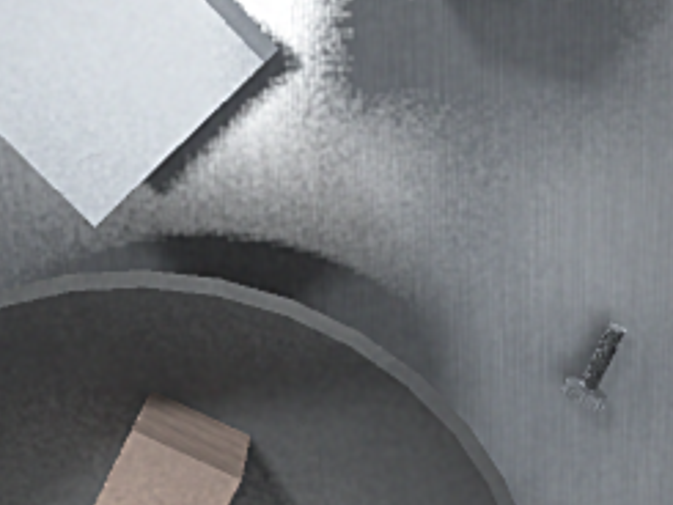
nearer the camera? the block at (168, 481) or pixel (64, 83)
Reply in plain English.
Between pixel (64, 83) and the block at (168, 481), the nearer to the camera turns out to be pixel (64, 83).
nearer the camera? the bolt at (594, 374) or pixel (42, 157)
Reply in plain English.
Between pixel (42, 157) and the bolt at (594, 374), the nearer to the camera turns out to be pixel (42, 157).
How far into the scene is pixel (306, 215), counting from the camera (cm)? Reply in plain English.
The distance between the lens and pixel (306, 215) is 20 centimetres.
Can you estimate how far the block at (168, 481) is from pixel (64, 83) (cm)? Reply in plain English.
The estimated distance from the block at (168, 481) to pixel (64, 83) is 9 centimetres.
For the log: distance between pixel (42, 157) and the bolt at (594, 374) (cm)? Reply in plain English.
As the crow flies, pixel (42, 157) to the bolt at (594, 374) is 12 centimetres.
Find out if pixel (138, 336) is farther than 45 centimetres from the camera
No.
